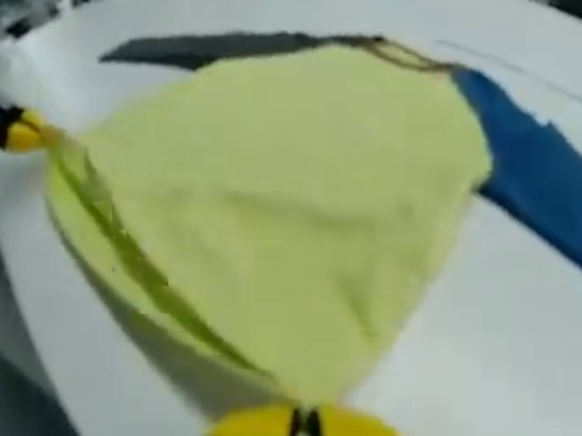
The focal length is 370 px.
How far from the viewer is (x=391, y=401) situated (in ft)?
0.518

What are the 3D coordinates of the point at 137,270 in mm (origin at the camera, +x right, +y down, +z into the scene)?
(-100, 34, 223)

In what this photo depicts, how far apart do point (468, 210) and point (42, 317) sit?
1.011 feet

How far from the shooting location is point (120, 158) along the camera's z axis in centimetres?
30.9

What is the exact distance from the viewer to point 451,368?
165 millimetres

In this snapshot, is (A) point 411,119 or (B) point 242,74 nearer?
(A) point 411,119

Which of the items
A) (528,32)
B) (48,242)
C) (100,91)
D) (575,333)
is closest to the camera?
(575,333)

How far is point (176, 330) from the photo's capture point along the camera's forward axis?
195mm

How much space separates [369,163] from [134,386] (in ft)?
0.722

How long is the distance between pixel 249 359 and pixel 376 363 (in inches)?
2.54

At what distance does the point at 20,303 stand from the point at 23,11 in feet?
20.078

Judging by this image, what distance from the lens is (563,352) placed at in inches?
6.20

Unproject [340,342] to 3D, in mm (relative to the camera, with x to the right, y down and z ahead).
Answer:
(26, 64, 181)

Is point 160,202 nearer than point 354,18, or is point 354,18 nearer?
point 160,202

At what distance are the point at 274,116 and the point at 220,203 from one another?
117 mm

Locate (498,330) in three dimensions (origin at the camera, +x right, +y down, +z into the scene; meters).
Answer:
(0.116, 0.062, 0.175)

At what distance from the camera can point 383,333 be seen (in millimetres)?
182

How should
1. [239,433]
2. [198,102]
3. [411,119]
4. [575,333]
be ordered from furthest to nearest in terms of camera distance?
[198,102], [411,119], [575,333], [239,433]

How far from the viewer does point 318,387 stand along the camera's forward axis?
16.4cm

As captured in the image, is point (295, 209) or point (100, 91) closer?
point (295, 209)

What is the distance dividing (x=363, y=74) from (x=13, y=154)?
1.465 ft

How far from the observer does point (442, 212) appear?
23.0 cm

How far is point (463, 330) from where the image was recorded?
0.178m
